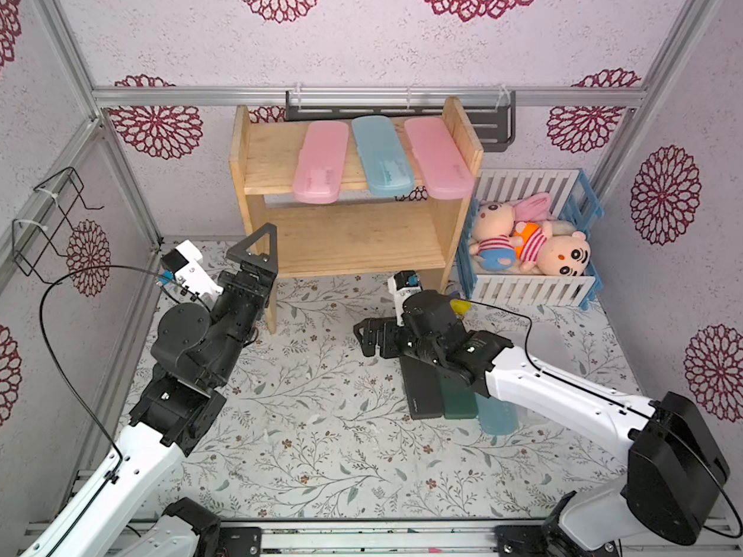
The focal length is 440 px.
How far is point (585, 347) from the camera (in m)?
1.018
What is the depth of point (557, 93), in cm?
95.1
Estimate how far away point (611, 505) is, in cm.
54.1
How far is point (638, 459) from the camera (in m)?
0.435
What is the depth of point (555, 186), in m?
1.129
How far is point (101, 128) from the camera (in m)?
0.970
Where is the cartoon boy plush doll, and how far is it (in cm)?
(539, 251), 105.1 cm
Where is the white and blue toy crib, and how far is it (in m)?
(576, 208), 1.154 m
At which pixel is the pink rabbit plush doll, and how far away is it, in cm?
(494, 247), 107.0 cm
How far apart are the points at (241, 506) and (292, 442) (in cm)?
14.5
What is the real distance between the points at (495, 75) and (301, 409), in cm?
81.6
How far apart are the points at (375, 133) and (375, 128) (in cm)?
1.9
